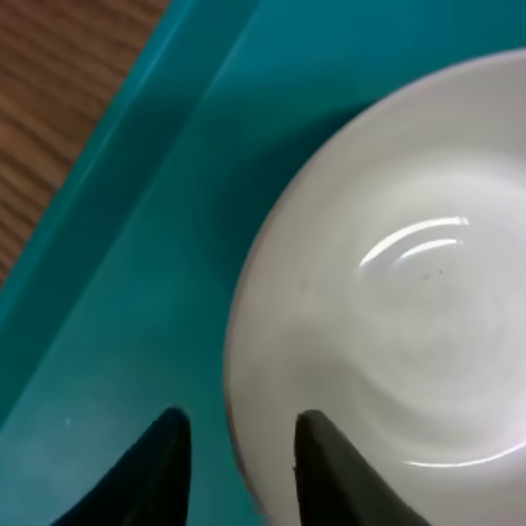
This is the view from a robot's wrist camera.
(1) How far to the left or right of where the gripper is pointing is the teal tray at (129, 309)? No need to be exact. Say it as you would aloud.
Solution: three centimetres to the left
(2) Is the small white bowl at (437, 276) inside 4 centimetres of the manipulator's finger tips?
Solution: no
(3) Measured only along the gripper's pointing direction, how far away from the fingertips is the teal tray at (129, 309)? No need to be exact. Say it as you would aloud.
Solution: five centimetres
